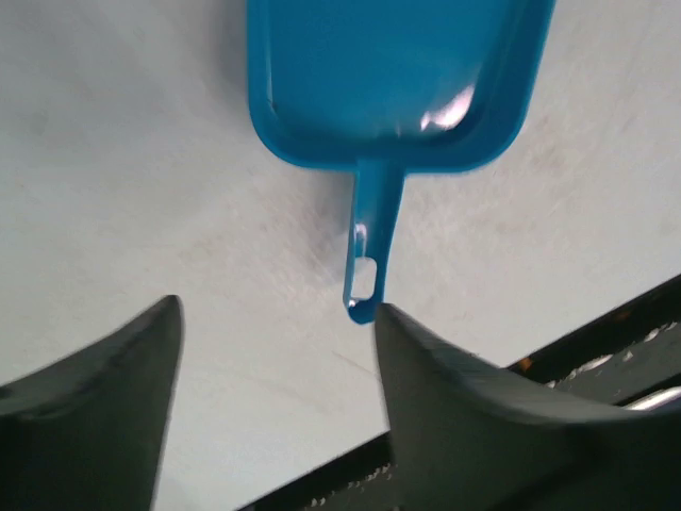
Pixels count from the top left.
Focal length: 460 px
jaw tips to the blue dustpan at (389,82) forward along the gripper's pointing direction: 0.106 m
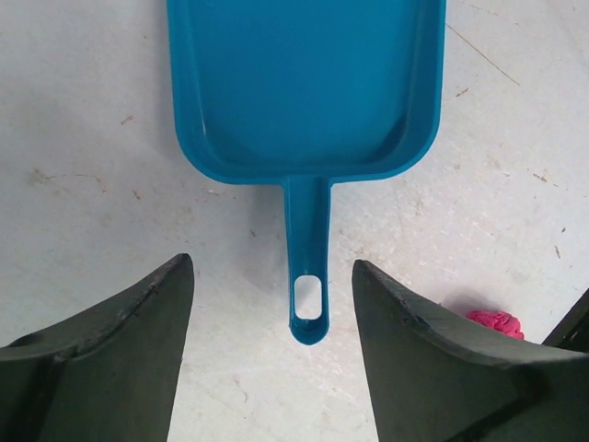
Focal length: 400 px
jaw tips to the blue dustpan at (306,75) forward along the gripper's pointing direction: 0.094 m
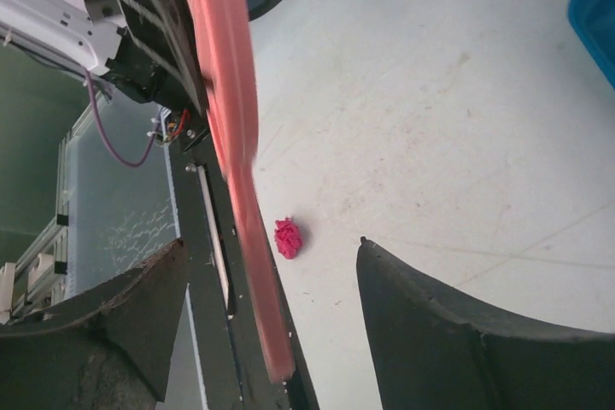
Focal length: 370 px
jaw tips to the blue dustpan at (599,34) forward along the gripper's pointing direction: 0.183 m
